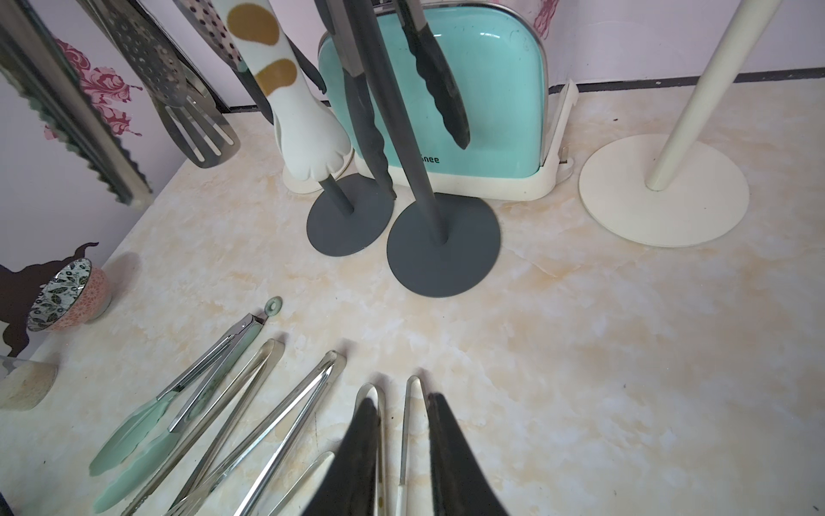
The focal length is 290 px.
Operator: My fingers vs the dark rack bases: how far apart, left to right? Use mm. Number only. Use signs: + is right.
Robot: 45
Operator: What's the left-right, up-down, front-back correction to get the jaws on the mint toaster? Use mm. Number only. Count right and down and forward as positive.
Robot: (84, -87, 212)
Operator: The dark rack bases: still ahead of the fingertips after they advance 200 mm in the direction they face?
Robot: Yes.
